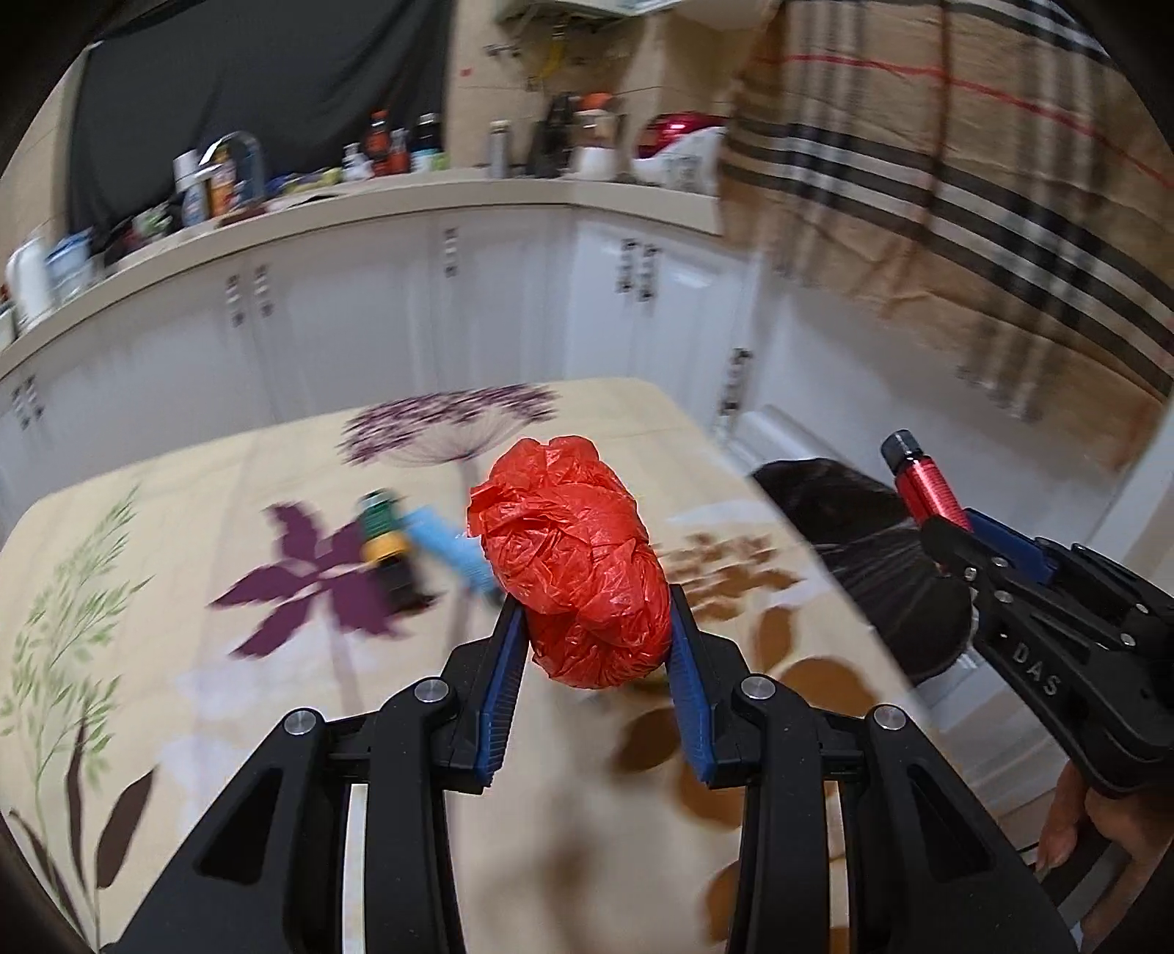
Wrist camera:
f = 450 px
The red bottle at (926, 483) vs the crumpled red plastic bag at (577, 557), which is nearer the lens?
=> the crumpled red plastic bag
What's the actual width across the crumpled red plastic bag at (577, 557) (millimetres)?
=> approximately 39 mm
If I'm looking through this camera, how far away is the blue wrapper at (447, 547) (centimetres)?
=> approximately 21.6 cm
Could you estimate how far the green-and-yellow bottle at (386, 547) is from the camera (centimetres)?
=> approximately 20.2 cm
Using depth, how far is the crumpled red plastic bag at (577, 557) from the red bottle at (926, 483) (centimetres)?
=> approximately 16.4 cm
